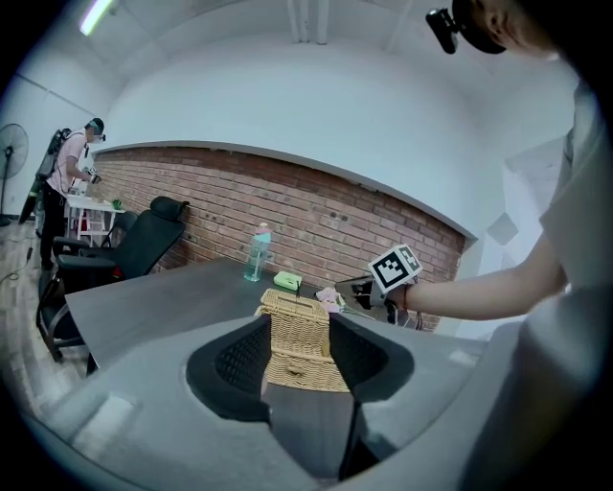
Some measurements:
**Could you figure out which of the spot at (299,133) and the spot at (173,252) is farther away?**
spot at (173,252)

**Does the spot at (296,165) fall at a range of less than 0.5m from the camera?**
No

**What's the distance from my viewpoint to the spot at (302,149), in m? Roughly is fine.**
0.71

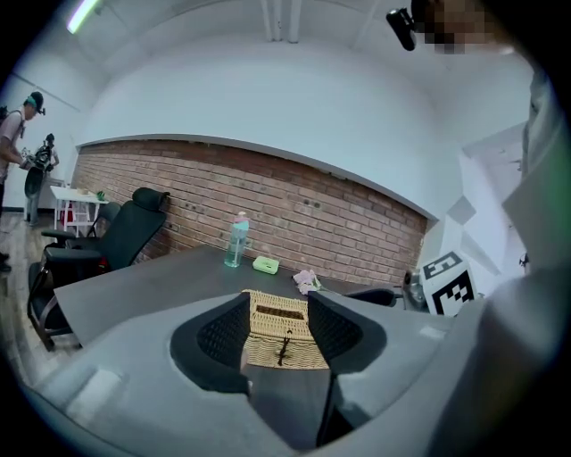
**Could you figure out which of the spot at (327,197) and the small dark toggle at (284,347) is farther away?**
spot at (327,197)

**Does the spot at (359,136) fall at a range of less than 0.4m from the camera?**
No

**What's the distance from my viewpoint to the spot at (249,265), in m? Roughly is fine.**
0.73

